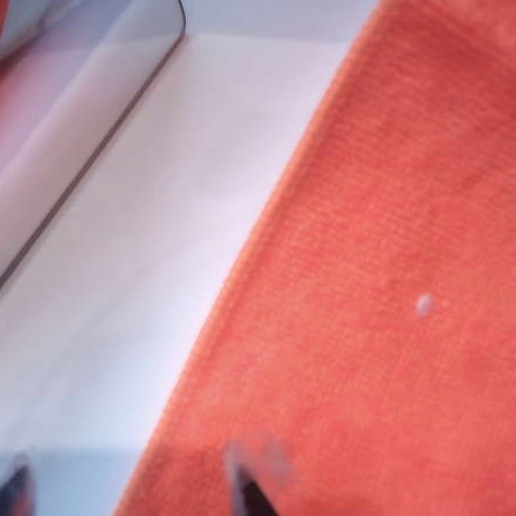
* **the cloth at (371, 339) lateral side relative to the gripper:** right
* **fingers to the cloth at (371, 339) forward along the gripper's axis (mm):** 50
